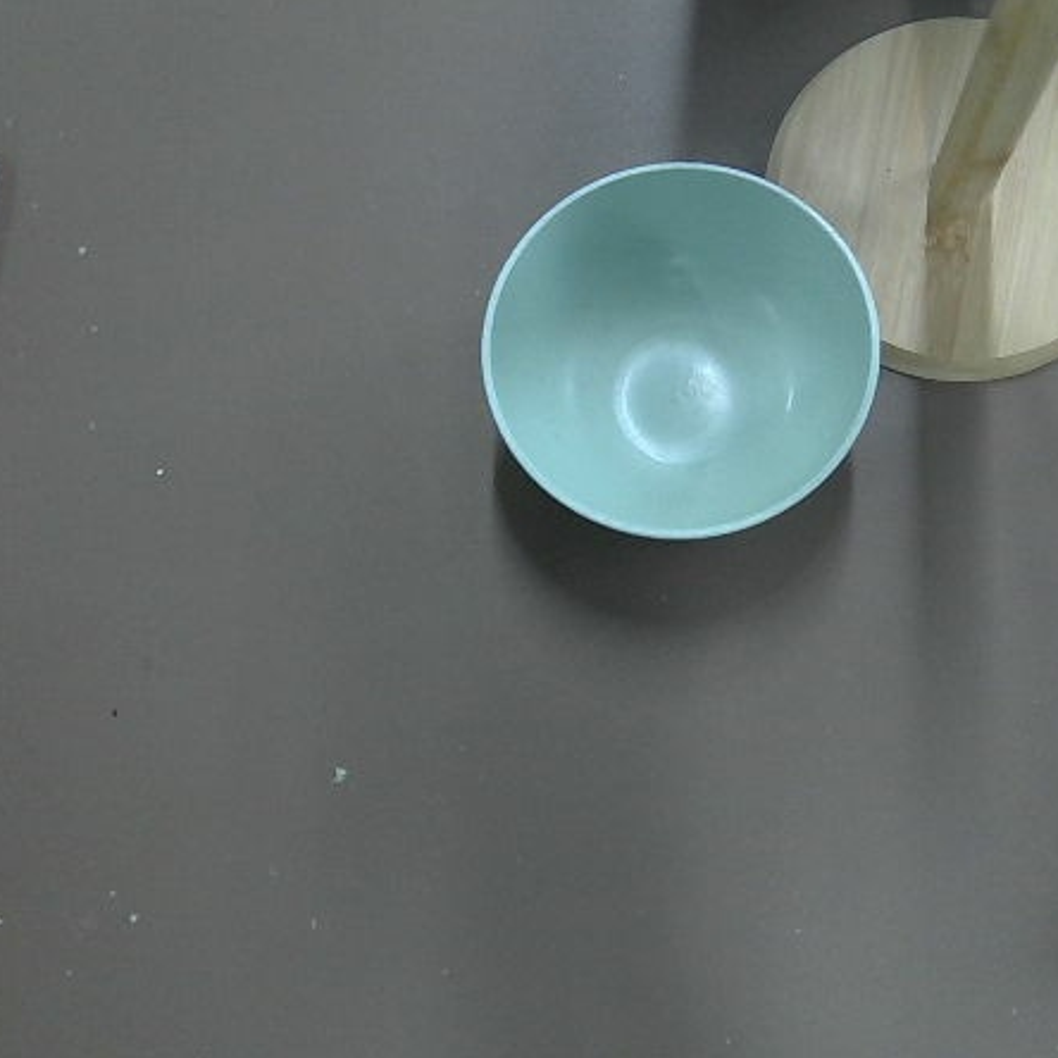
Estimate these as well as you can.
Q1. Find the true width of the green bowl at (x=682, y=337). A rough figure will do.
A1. 13 centimetres

